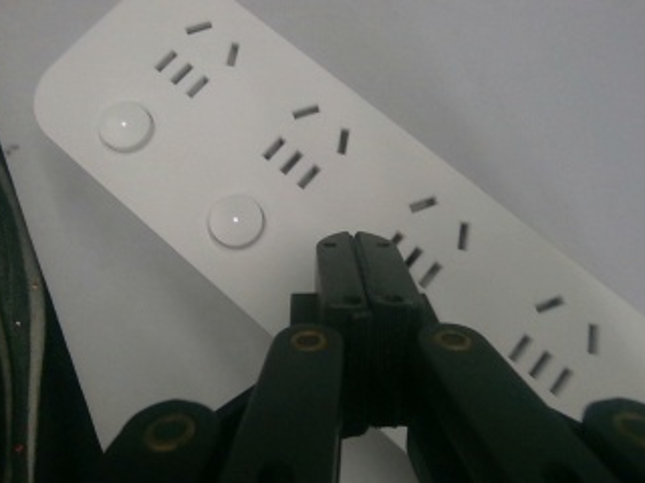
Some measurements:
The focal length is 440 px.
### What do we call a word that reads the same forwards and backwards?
It is called a palindrome.

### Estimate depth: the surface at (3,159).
~0.153 meters

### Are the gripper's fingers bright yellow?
No, they are dark.

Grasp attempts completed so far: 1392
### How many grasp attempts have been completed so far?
1392 grasp attempts

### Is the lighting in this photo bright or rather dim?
Rather dim

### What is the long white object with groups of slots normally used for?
Plugging in electrical devices

